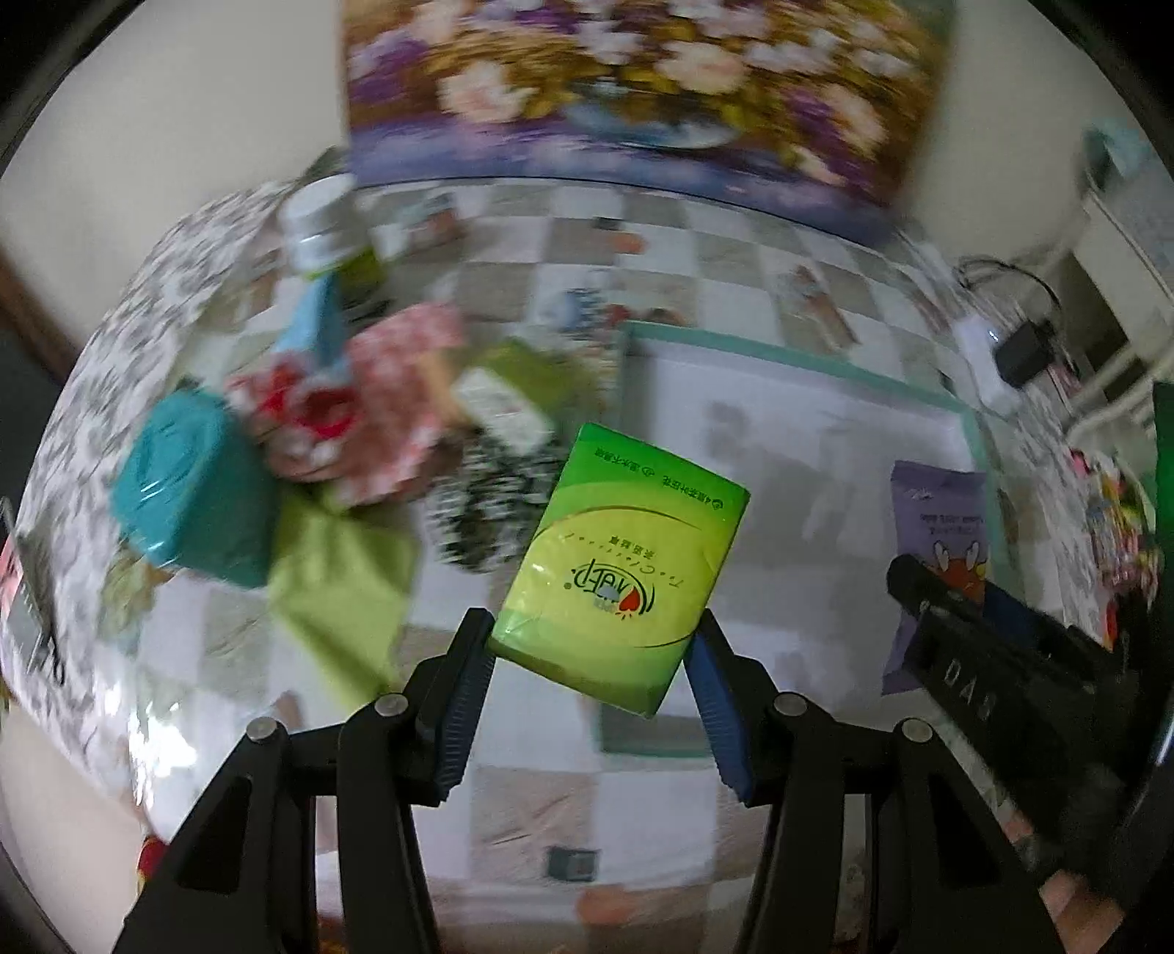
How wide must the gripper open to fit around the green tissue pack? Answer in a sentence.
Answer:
The span of the green tissue pack from edge to edge is 4.7 cm.
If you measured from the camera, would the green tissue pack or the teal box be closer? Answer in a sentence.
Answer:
Out of the green tissue pack and the teal box, closest to the camera is the green tissue pack.
